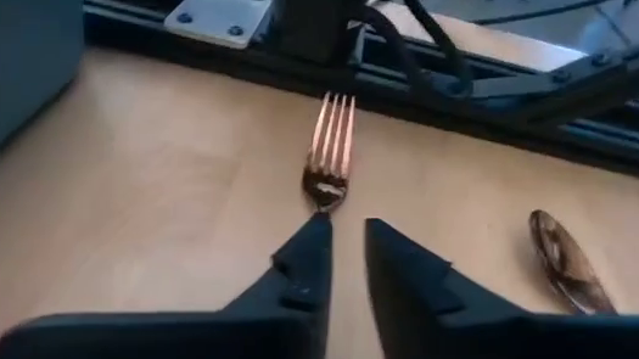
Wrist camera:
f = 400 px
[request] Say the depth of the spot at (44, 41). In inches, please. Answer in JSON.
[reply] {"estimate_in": 6.5}
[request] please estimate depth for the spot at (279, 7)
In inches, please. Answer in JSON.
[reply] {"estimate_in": 8.4}
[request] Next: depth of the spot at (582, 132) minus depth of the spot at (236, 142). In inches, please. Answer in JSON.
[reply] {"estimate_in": 1.6}
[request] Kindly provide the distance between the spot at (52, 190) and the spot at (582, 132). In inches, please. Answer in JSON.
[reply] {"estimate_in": 11.1}
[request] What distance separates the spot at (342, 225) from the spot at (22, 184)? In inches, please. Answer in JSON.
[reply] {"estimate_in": 5.2}
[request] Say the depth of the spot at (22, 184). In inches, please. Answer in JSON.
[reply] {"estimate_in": 6.3}
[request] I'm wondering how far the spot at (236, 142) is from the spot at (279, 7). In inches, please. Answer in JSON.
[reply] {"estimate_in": 3.1}
